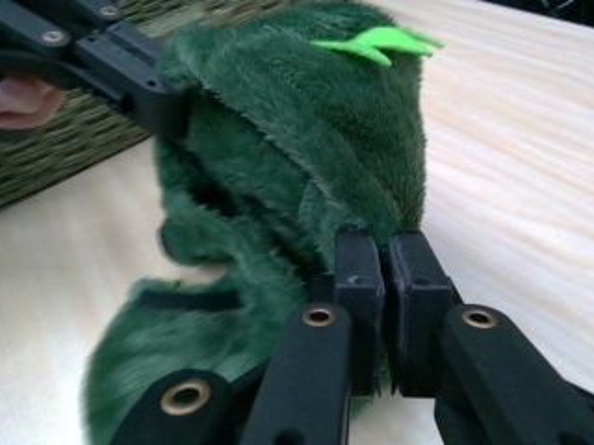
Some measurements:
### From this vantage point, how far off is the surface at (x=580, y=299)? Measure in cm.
Roughly 19 cm.

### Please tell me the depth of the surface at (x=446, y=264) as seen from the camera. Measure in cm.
The depth is 22 cm.

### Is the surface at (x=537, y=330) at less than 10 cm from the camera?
no

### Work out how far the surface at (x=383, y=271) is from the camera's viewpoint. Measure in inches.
Close to 4 in.

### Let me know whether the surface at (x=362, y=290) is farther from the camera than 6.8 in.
no

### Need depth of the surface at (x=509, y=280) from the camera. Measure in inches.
About 8 in from the camera.

